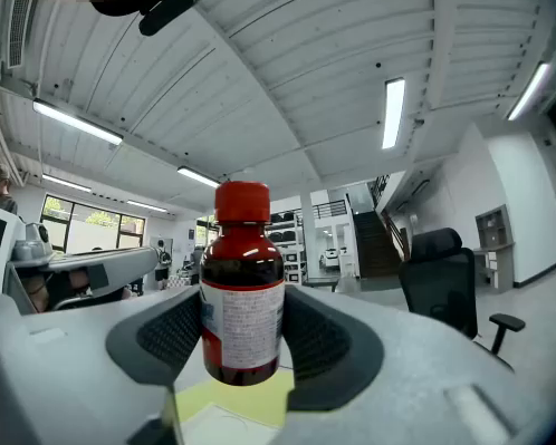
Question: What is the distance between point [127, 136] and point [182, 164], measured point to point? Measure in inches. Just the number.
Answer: 39.7

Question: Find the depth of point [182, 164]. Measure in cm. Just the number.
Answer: 248.0

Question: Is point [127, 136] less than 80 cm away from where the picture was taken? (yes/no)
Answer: No.

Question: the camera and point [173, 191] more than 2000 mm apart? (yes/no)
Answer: Yes.

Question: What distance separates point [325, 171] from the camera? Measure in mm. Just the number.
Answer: 3588

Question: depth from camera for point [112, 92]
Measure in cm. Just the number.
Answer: 96.4

